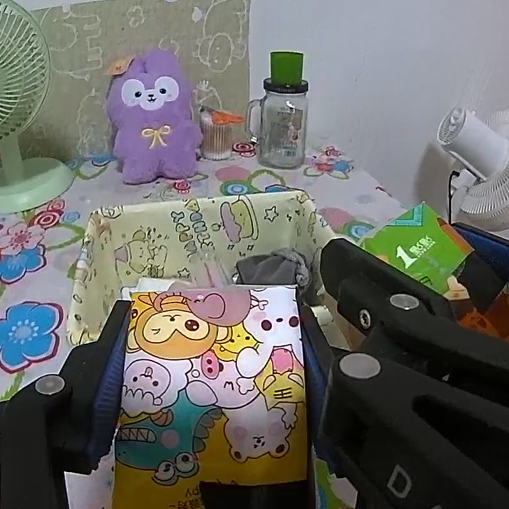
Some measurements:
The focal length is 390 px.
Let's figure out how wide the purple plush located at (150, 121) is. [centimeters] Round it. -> 13 centimeters
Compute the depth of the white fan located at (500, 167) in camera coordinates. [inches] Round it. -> 26 inches
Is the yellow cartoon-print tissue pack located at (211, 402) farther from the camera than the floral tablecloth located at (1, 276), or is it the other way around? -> the floral tablecloth
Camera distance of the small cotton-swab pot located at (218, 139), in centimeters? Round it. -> 65 centimeters
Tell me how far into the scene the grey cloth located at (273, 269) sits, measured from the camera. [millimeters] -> 295 millimeters
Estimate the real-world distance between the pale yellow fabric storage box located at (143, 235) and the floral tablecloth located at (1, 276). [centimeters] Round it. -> 20 centimeters
